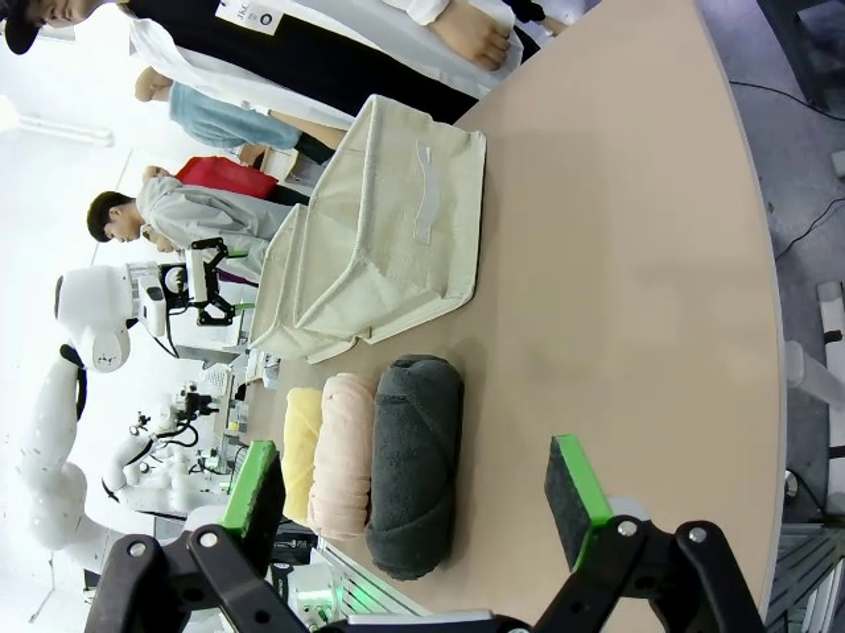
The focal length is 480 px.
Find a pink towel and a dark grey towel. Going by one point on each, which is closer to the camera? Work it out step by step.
Pink towel: at (338, 500), depth ~ 55.9 cm
Dark grey towel: at (420, 389), depth ~ 42.2 cm
Comparison: 42.2 < 55.9
Answer: dark grey towel
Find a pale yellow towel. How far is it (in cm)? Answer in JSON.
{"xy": [304, 418], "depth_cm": 73.9}
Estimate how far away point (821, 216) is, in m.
0.834
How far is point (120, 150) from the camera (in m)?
3.874
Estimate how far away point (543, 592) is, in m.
0.312
